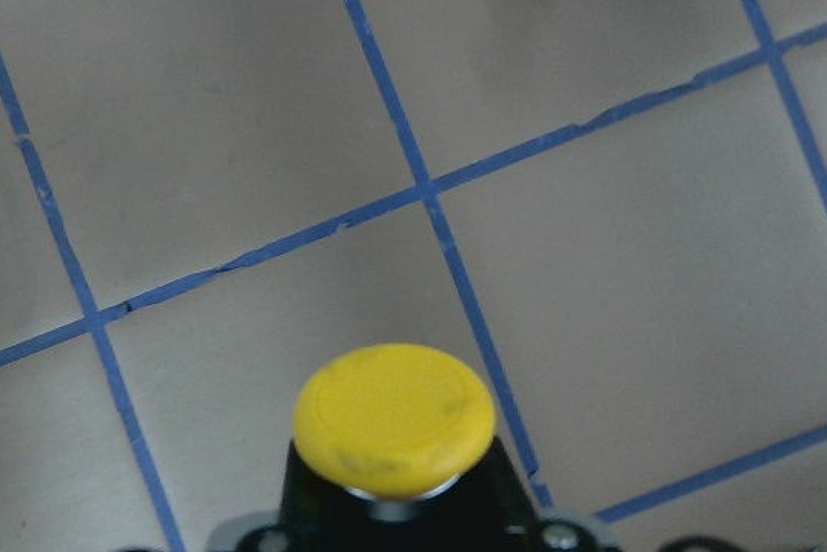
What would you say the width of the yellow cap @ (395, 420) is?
39 millimetres
